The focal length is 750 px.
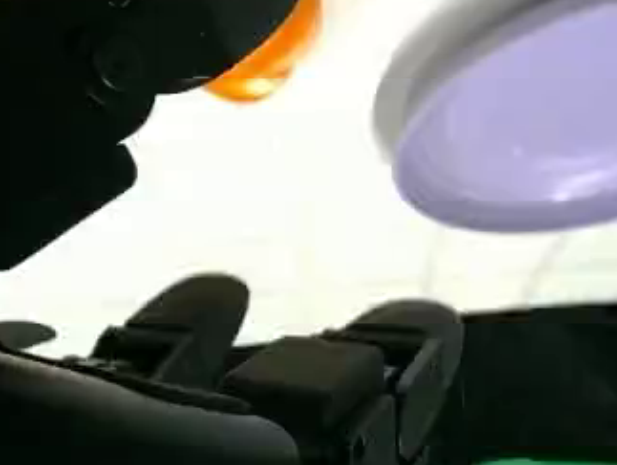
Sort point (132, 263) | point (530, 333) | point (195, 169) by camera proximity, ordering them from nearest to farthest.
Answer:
point (195, 169), point (132, 263), point (530, 333)

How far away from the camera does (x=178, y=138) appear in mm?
365

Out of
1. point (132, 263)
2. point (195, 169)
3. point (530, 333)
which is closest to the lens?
point (195, 169)

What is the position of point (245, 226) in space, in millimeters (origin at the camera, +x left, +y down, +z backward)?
(38, -3, -454)

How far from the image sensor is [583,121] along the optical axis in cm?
37.6

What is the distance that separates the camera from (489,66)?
1.067ft

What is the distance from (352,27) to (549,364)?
2.562 ft

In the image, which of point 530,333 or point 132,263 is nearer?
point 132,263

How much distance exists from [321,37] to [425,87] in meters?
0.053

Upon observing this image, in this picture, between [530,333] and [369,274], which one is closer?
[369,274]

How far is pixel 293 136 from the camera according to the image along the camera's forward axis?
370 mm

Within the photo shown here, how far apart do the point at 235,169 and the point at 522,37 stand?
167 millimetres

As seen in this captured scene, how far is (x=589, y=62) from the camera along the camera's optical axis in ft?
1.097

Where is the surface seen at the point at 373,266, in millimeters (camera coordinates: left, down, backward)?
(-45, 24, -524)

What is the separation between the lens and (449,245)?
50.4cm

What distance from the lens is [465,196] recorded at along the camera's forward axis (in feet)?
1.346

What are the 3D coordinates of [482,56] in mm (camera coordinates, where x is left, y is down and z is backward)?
(-66, -67, -288)

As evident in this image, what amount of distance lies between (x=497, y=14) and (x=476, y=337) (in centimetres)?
74.6

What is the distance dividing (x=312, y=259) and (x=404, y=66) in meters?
0.203

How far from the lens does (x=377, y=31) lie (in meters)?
0.306

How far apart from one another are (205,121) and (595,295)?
402 mm

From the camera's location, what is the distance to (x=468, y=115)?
35.9 cm
